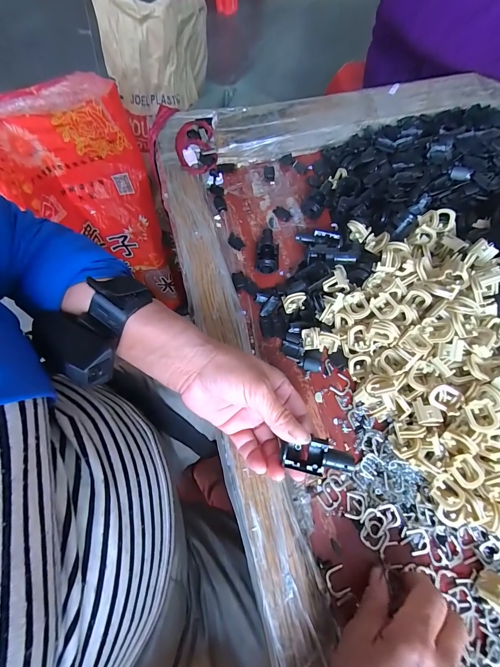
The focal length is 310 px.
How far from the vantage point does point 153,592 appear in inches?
10.63

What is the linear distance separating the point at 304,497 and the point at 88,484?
0.18 meters

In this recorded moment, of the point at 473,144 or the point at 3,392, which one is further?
the point at 473,144

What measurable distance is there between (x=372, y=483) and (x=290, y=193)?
338 millimetres

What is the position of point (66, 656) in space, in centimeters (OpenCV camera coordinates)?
(-11.4, 19.9, 20.9)

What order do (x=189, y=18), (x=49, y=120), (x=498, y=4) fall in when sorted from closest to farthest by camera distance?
(x=498, y=4)
(x=49, y=120)
(x=189, y=18)

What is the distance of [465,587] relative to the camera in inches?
10.32

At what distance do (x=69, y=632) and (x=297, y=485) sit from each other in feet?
0.59

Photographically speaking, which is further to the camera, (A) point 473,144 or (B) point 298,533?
(A) point 473,144

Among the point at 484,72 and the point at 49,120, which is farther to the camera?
the point at 49,120

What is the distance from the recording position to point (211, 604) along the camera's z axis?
13.83 inches

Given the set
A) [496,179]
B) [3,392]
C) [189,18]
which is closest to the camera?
[3,392]

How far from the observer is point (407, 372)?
0.944ft

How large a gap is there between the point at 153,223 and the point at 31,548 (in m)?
0.76

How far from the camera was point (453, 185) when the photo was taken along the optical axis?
0.34 m

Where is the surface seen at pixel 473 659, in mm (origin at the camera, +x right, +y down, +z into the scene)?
(168, 242, 246)

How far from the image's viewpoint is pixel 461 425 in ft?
0.89

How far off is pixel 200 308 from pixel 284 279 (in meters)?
0.10

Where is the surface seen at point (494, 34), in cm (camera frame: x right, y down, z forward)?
(33.5, -41.1, 39.2)

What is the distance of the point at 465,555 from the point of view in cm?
27.0

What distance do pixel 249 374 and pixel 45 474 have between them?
0.446 ft

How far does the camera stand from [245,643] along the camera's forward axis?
34.8 cm

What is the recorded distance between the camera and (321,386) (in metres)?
0.31
